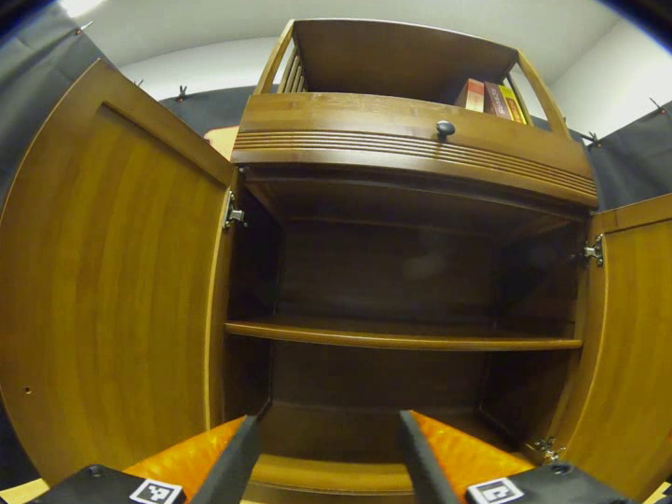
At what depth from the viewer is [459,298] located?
28.06 inches

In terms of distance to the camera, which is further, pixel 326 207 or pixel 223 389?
pixel 326 207

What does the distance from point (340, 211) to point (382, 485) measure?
605 millimetres

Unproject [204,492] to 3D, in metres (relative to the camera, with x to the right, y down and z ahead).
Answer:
(-0.047, 0.095, 0.064)

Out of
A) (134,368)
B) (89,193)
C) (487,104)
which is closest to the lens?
(89,193)

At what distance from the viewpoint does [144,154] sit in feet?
0.692

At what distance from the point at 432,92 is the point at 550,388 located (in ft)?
3.108

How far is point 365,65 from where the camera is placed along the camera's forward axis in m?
0.726

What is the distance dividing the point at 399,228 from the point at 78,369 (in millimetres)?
691

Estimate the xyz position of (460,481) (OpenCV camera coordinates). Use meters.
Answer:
(0.045, 0.086, 0.066)

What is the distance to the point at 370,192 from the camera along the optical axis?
443 mm

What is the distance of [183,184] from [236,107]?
983mm

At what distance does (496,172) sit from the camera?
36.9cm

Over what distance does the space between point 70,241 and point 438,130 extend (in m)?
0.436

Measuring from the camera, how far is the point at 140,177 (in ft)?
0.694

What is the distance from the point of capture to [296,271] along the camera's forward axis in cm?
70.8

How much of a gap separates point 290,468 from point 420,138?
63.8 cm

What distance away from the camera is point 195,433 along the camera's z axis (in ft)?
0.915

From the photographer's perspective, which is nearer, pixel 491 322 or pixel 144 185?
pixel 144 185

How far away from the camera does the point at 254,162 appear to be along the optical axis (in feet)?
1.237

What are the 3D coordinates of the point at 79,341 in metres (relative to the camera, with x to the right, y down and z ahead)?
(-0.181, 0.065, 0.143)

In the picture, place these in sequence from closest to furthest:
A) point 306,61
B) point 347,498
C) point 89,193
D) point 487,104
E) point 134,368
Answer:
point 89,193
point 134,368
point 347,498
point 487,104
point 306,61

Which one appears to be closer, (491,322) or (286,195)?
(286,195)
